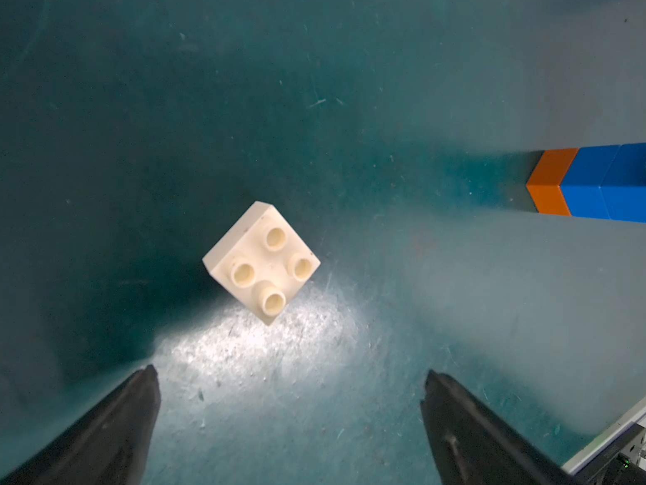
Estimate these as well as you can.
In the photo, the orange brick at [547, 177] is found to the right of the gripper.
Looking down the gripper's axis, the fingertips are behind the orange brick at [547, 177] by 12.1 cm.
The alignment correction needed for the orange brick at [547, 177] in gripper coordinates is 17.1 cm to the right and 3.4 cm up.
